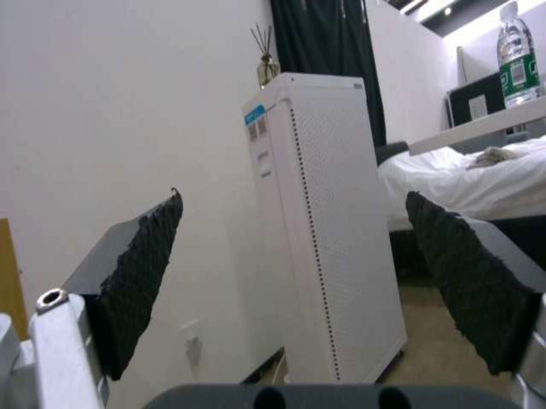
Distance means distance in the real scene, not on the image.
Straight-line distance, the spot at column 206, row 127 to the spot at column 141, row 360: 78.1 cm.
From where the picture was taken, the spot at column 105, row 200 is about 100.8 cm away.
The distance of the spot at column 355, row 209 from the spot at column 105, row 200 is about 91.7 cm.
